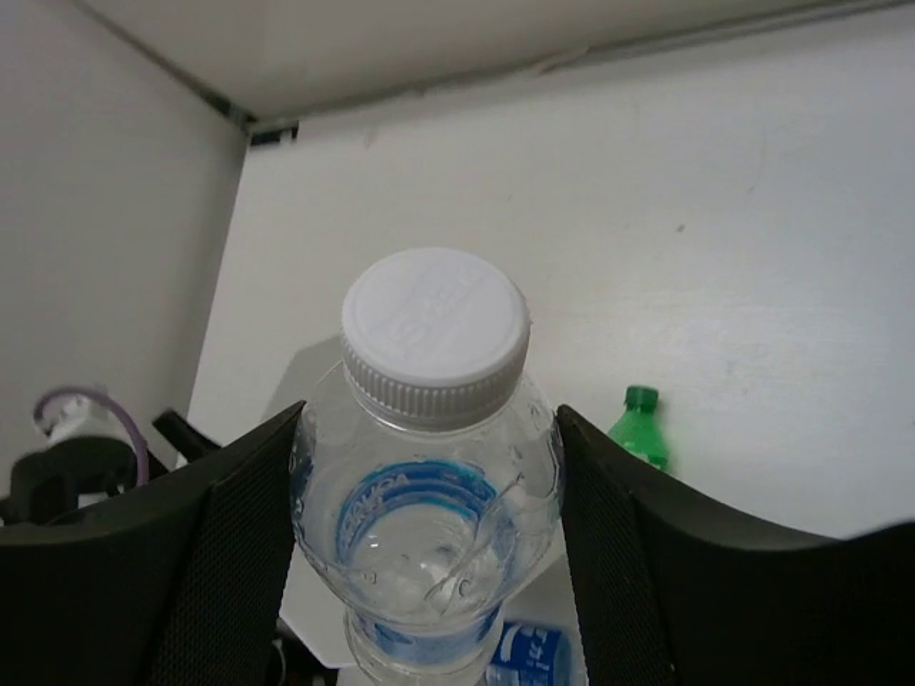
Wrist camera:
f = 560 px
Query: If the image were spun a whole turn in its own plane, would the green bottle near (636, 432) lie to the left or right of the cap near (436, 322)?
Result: Right
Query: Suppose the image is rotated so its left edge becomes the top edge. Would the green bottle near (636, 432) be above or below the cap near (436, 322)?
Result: Below
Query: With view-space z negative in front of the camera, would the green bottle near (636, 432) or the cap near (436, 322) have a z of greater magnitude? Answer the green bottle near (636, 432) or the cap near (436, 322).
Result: The green bottle
